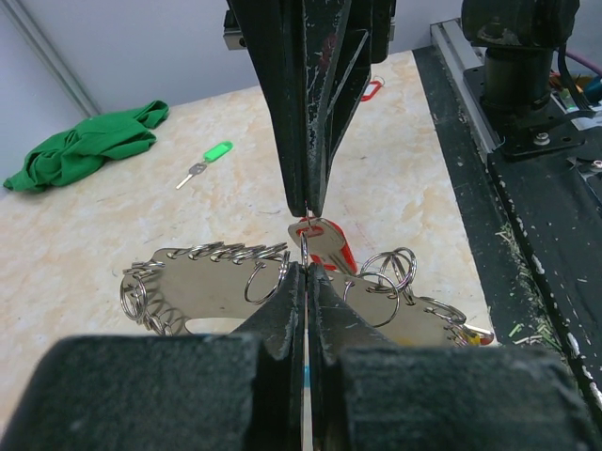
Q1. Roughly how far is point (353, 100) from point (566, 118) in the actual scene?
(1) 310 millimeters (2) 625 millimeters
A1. 1

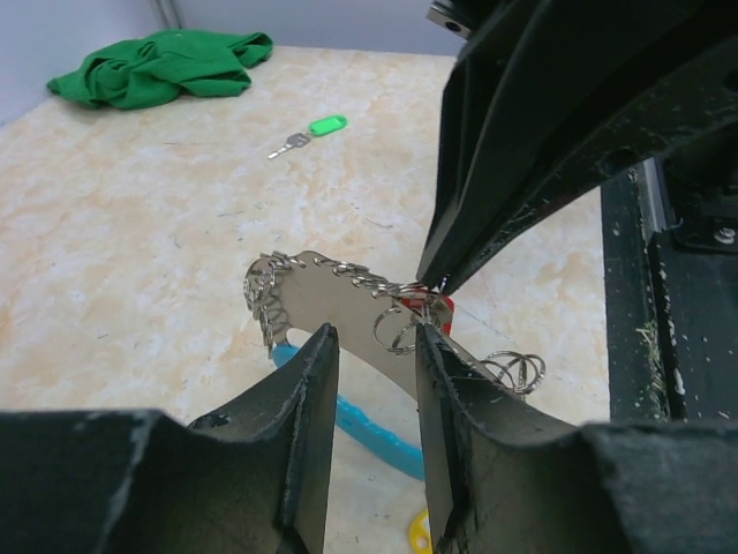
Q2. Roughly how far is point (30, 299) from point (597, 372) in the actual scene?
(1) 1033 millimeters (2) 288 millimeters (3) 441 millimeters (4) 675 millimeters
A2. 3

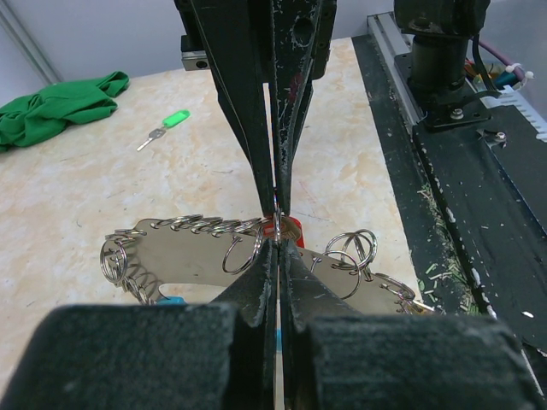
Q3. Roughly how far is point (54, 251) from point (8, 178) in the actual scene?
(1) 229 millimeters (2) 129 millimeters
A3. 1

